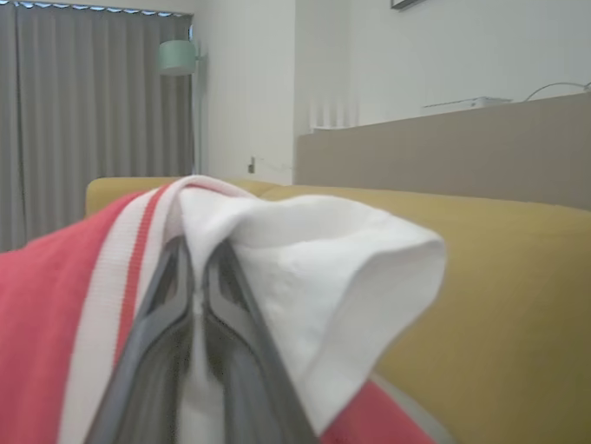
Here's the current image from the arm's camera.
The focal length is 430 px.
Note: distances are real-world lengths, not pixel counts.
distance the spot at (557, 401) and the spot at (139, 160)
2.880 m
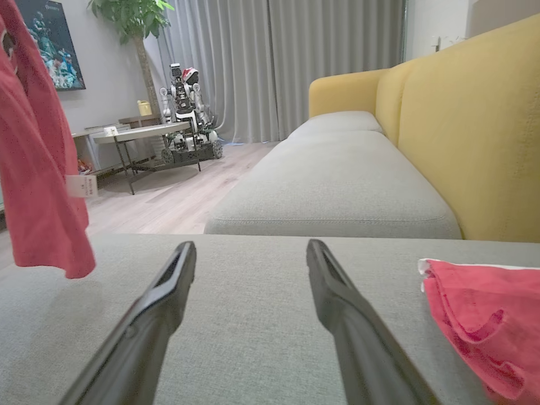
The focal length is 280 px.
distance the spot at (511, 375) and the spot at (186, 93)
2.797 m
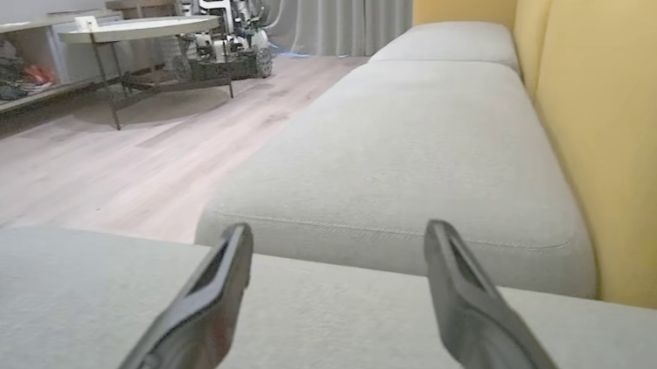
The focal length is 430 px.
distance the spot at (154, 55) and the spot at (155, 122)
1.247 m
